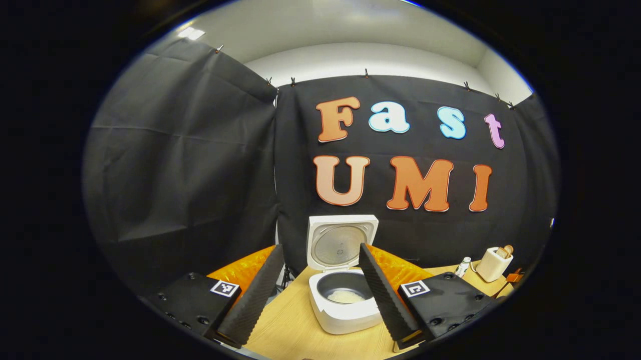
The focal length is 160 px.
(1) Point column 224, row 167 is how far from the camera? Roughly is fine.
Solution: Roughly 25 inches.
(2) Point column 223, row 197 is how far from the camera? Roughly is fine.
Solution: Roughly 25 inches.
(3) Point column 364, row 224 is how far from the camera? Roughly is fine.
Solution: Roughly 17 inches.
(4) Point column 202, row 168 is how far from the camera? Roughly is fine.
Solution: Roughly 21 inches.
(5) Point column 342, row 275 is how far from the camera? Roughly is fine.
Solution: Roughly 18 inches.
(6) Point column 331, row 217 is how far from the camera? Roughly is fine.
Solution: Roughly 17 inches.
